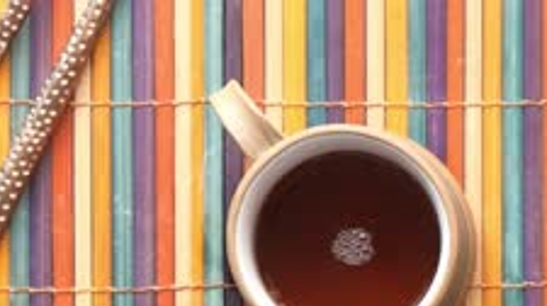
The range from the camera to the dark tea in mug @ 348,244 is 77.2 cm.
